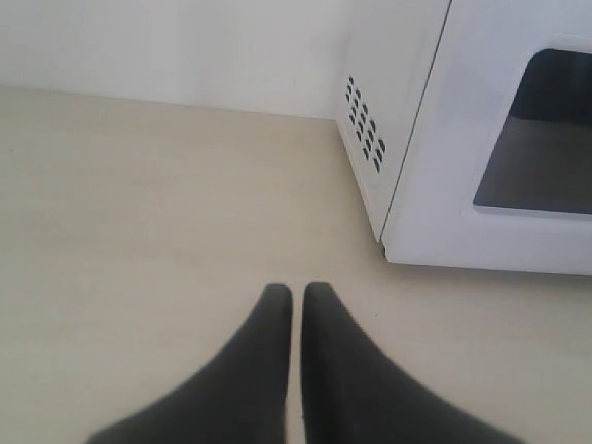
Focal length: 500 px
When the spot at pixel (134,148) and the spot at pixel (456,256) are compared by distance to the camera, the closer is the spot at pixel (456,256).
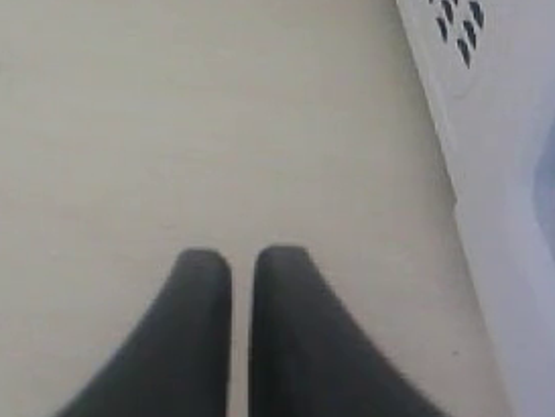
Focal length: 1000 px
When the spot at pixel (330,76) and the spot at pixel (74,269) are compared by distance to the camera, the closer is the spot at pixel (74,269).
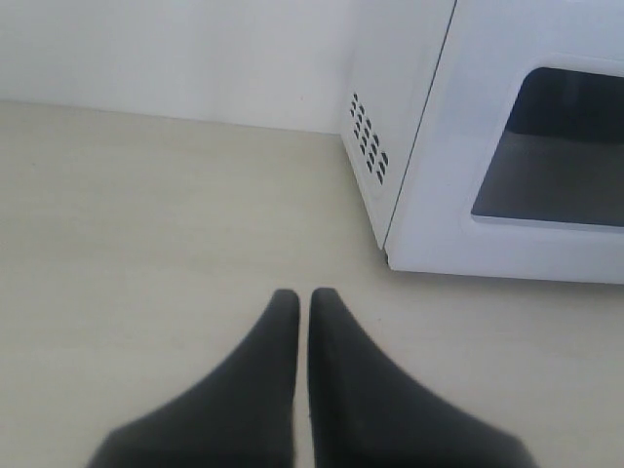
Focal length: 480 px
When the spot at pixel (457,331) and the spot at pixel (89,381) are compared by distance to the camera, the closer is the spot at pixel (89,381).
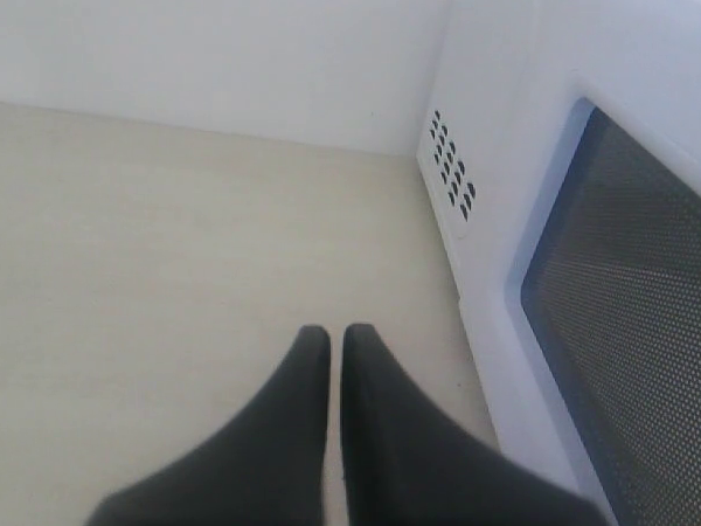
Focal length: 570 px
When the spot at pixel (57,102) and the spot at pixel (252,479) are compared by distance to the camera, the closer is the spot at pixel (252,479).
